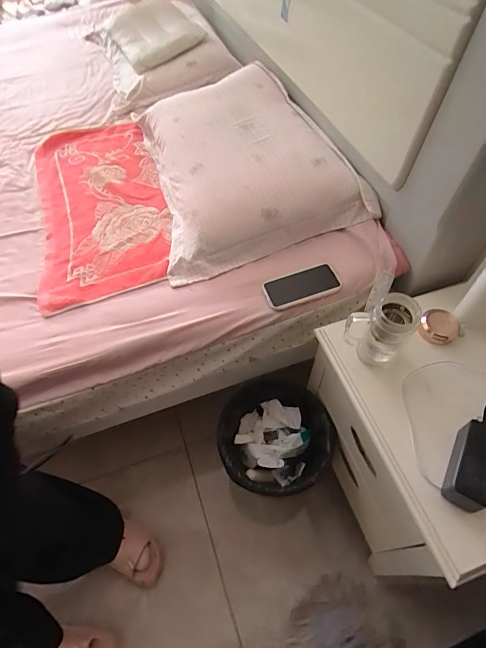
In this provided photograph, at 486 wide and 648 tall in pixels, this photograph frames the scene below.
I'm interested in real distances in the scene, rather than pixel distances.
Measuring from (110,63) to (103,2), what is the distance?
73.2 cm

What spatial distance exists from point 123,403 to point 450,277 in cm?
78.1

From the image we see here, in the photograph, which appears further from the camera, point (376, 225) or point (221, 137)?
point (221, 137)

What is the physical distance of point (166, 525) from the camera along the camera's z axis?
1099 mm

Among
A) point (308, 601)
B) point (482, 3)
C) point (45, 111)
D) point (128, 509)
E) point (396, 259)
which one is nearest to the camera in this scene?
point (482, 3)

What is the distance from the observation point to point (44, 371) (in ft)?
2.473

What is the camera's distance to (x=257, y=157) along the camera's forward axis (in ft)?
3.007

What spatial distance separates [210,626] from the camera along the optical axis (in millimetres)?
930

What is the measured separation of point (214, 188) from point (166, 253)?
18.9cm

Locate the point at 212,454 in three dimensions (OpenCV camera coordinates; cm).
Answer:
(-10.8, 45.7, 134.1)

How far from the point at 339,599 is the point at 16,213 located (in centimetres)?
126.9

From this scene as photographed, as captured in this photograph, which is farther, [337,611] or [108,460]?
[108,460]

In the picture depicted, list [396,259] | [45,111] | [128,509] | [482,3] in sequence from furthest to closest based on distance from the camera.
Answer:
[45,111]
[128,509]
[396,259]
[482,3]

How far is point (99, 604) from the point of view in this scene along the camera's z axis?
950 millimetres

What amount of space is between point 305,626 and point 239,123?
3.981ft

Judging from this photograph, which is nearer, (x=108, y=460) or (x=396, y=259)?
(x=396, y=259)

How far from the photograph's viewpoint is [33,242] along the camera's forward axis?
95.9cm

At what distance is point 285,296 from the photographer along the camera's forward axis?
80.0 cm

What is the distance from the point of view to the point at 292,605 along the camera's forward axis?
90.6 centimetres

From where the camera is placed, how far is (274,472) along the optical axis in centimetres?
95.2

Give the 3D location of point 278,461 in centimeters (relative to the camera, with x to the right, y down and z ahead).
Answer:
(8.5, 32.5, 90.7)

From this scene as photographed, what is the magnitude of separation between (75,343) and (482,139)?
817 millimetres

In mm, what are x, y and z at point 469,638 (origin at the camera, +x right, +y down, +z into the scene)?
(523, 727, 885)
